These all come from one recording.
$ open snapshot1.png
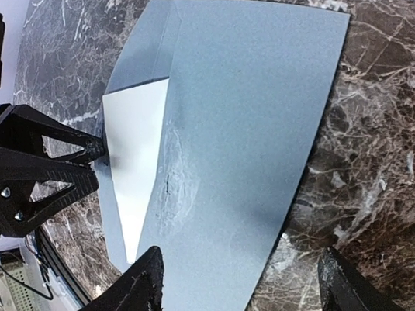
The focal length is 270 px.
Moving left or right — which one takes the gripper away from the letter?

Right

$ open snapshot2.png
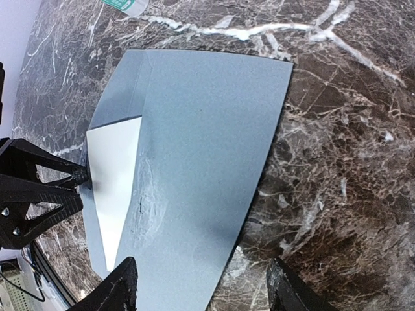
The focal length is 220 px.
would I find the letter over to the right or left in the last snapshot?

Left

